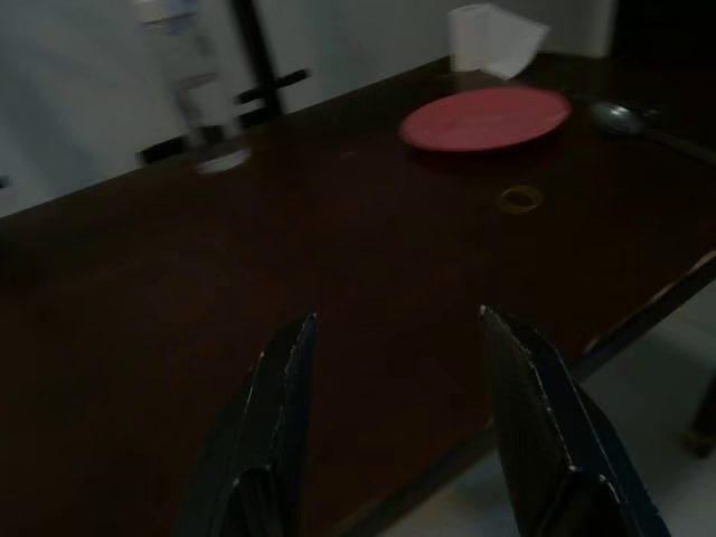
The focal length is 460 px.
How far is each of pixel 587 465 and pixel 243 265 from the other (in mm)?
388

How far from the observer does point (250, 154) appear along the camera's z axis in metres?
0.682

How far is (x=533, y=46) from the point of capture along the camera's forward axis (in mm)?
736

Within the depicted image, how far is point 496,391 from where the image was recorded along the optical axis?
0.099 metres

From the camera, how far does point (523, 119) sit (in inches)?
23.38

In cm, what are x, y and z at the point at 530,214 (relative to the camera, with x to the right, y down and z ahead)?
(14.7, -5.0, 40.8)

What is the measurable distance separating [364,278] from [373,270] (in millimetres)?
12

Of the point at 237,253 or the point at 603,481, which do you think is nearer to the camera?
the point at 603,481

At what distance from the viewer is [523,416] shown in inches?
3.30

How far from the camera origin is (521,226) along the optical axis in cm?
39.4

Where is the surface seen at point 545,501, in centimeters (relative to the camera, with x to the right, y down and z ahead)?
(2.8, 3.6, 7.3)

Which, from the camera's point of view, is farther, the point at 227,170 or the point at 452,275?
the point at 227,170

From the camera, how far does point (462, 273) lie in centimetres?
35.5

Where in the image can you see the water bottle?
[196,84]

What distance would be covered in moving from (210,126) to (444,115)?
0.319 meters

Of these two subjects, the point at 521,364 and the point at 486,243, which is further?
the point at 486,243

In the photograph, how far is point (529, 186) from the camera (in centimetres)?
45.1

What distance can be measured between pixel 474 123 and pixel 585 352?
420mm
